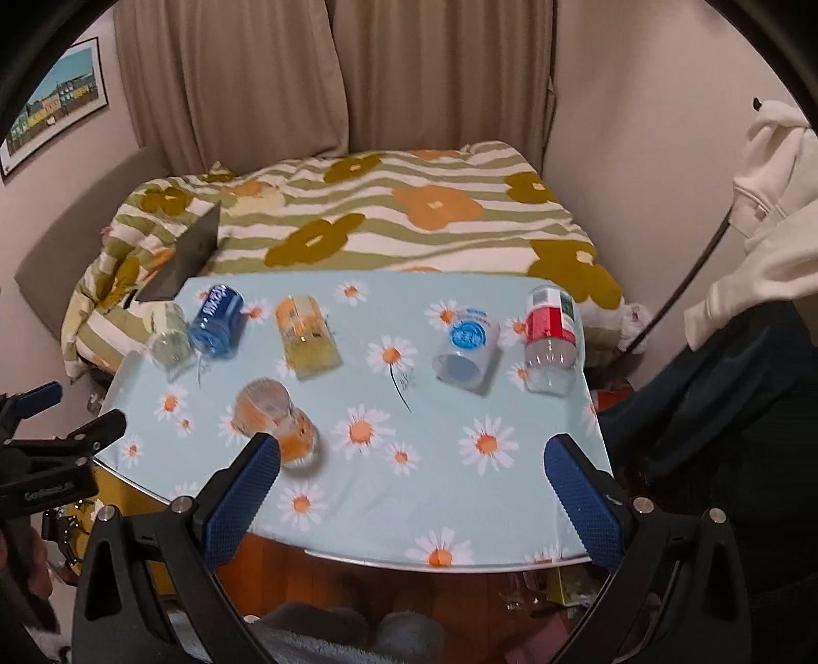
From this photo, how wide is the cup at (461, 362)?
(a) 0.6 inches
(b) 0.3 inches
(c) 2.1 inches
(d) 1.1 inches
(c)

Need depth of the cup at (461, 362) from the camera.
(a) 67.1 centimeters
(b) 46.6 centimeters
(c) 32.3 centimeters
(c)

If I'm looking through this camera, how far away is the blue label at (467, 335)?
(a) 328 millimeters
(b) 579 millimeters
(a)

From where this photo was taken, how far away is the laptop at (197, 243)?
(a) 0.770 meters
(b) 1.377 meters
(a)

